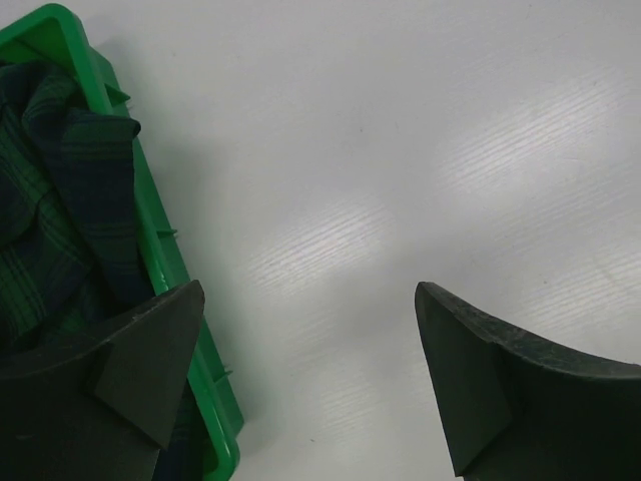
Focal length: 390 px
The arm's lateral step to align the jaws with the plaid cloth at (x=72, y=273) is 16.4 centimeters left.
